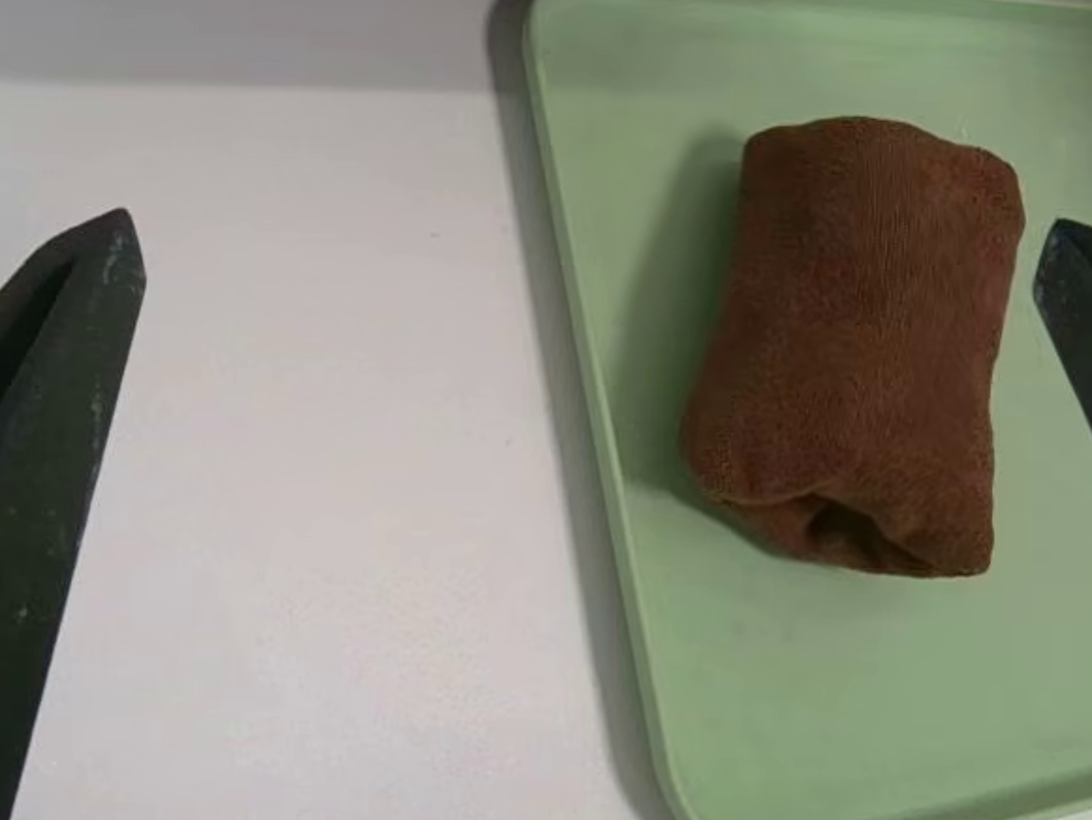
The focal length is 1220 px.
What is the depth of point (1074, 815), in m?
0.344
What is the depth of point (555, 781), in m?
0.295
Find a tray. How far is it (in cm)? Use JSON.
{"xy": [889, 715], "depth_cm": 33.2}
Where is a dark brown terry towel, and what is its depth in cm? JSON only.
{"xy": [839, 418], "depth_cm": 29.5}
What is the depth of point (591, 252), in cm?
35.1
